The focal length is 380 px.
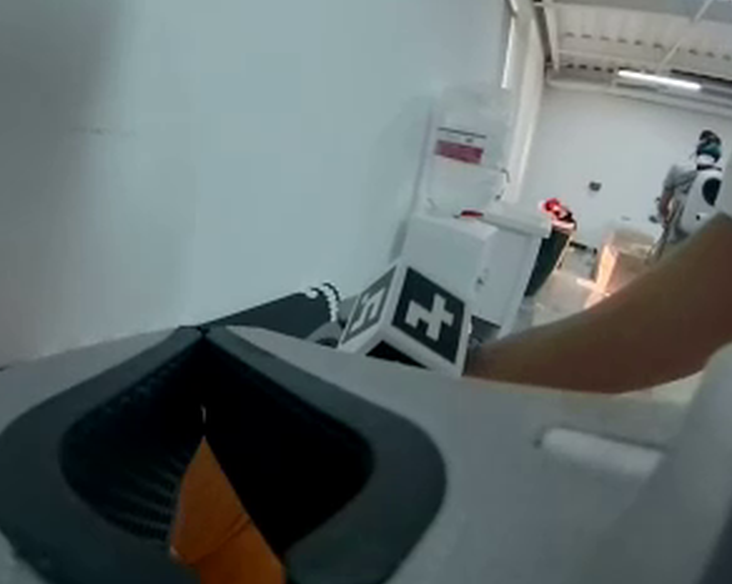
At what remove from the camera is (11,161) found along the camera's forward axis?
29.5 cm

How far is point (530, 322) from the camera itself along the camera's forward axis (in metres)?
3.242

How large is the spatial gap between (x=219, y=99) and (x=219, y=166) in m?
0.123

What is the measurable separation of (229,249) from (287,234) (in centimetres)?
18.2

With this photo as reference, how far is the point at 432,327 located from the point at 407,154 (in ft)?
3.860

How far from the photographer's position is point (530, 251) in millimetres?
2283

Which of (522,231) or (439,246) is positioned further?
(522,231)

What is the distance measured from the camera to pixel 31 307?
1.347 ft

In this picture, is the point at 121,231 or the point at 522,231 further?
the point at 522,231

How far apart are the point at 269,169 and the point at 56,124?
0.446m

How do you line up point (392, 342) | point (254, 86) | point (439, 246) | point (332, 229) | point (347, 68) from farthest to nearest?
1. point (439, 246)
2. point (332, 229)
3. point (347, 68)
4. point (254, 86)
5. point (392, 342)

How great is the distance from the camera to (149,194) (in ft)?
1.641

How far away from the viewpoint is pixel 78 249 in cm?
43.7

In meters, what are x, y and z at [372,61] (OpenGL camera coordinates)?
(0.056, 0.591, -0.913)

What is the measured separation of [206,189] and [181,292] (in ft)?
0.664

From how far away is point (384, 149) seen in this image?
3.793 ft

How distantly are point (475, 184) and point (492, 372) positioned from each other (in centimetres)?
121.9

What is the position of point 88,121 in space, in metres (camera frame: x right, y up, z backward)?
(-0.347, 0.204, -0.360)

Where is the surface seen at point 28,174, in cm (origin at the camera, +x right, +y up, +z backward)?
(-40.2, 11.7, -32.3)

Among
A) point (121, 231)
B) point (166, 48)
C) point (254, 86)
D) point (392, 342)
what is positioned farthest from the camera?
point (254, 86)

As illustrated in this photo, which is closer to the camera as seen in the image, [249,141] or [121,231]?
[121,231]

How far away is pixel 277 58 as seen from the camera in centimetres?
61.0

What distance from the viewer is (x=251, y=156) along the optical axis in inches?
26.18
